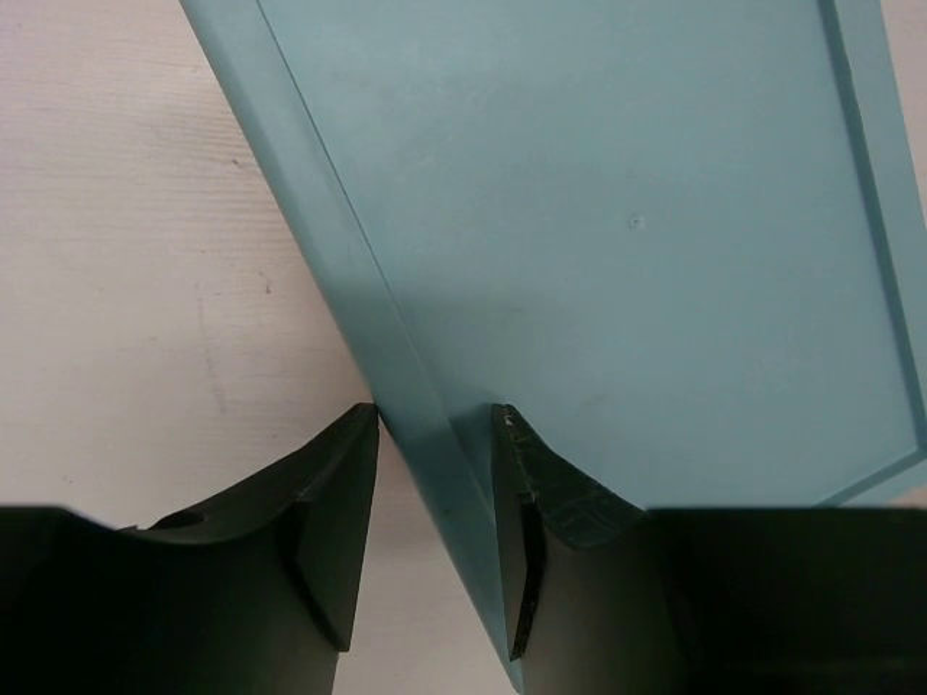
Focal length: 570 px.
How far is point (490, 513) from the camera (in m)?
0.15
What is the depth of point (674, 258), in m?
0.15
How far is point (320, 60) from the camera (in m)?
0.13
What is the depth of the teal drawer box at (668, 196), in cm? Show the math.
Real span ≈ 16.3 cm
Edge pixels: (341, 327), (898, 105)
Span in the image = √((898 − 341)² + (327 − 105)²) = 600 px
Distance from the camera = focal length × real span ÷ span in the image = 570 × 16.3 ÷ 600 = 15.5 cm
